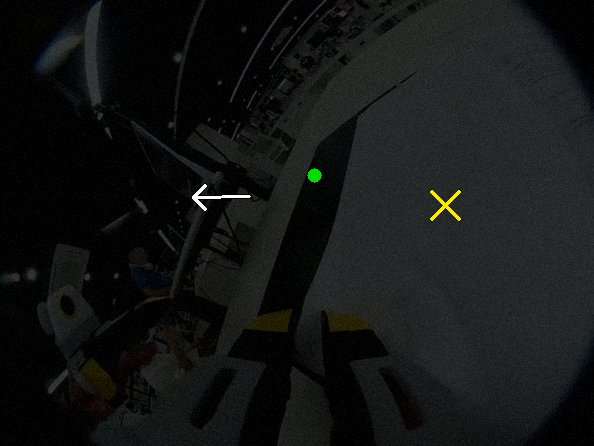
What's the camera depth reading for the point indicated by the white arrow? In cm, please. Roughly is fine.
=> Around 52 cm
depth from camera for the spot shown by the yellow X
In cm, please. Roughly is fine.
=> Around 8 cm
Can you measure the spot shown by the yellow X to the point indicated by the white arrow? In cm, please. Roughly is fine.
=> Around 60 cm
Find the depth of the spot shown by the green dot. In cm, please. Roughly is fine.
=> Around 28 cm
